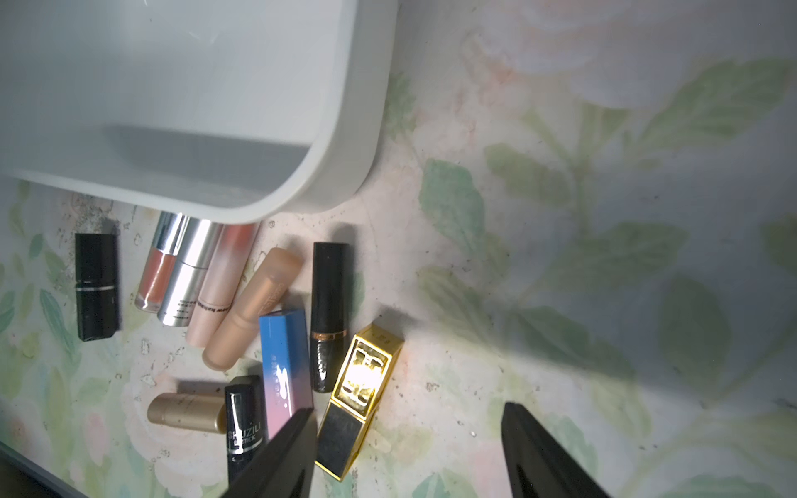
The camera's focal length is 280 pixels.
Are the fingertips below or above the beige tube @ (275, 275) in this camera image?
below
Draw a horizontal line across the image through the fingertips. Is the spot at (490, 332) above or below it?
above
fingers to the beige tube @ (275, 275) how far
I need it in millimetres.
112
